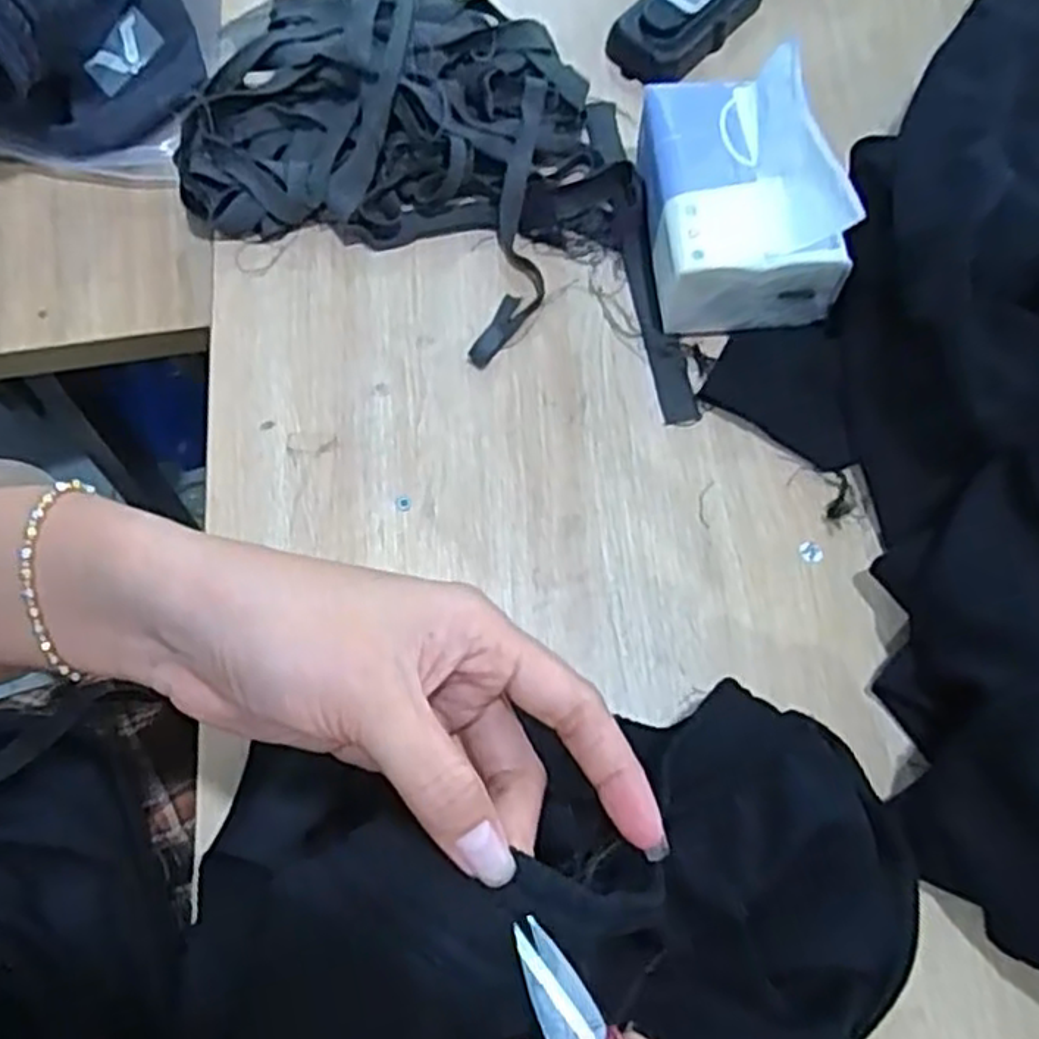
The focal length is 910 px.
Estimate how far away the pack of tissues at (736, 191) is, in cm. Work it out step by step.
Edge pixels: (788, 42), (786, 328)
Physical size ≈ 14.7 cm
Size in pixels = √((788 - 786)² + (328 - 42)²) = 286 px
Depth = focal length · physical size / size in pixels = 910 · 14.7 / 286 = 46.8 cm
